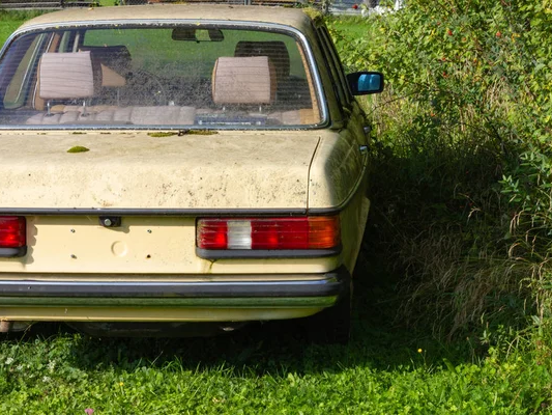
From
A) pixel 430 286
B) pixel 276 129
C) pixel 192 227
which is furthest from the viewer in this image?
pixel 430 286

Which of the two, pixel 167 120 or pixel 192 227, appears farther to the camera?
pixel 167 120

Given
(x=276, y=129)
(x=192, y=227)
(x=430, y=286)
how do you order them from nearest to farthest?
(x=192, y=227) < (x=276, y=129) < (x=430, y=286)

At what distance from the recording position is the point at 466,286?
5106 millimetres

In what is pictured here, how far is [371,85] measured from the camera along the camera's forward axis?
18.1 feet

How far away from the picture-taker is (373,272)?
589 centimetres

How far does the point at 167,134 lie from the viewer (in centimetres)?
441

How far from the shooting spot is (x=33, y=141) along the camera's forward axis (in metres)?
4.30

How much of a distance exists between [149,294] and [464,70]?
3.86 m

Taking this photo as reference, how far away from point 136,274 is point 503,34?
3.12 m

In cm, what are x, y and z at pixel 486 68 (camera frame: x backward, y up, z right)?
(-673, 96, 146)

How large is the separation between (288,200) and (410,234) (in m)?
2.44

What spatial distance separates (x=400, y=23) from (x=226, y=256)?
400cm

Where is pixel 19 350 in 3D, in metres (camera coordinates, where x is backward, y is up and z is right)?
(-4.80, -0.70, -1.27)

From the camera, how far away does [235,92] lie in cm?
466

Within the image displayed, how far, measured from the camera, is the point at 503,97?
6346 millimetres

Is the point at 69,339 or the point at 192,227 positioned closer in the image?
the point at 192,227

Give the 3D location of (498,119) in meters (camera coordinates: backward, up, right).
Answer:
(-6.04, 0.55, 1.39)

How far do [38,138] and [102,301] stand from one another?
94cm

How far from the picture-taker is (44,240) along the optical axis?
12.6 feet

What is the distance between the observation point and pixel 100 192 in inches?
149

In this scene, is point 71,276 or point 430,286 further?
point 430,286

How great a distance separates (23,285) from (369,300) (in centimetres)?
229
